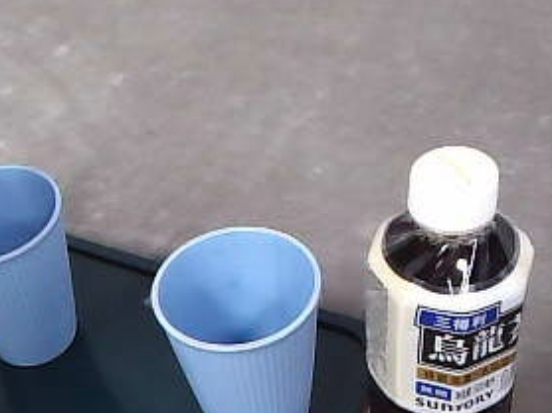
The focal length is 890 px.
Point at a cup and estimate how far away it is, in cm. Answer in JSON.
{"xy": [238, 291], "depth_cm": 48.3}
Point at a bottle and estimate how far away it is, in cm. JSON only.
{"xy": [448, 265], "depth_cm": 33.4}
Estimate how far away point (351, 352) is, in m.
0.523
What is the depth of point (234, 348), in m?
0.407
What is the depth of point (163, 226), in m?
0.631
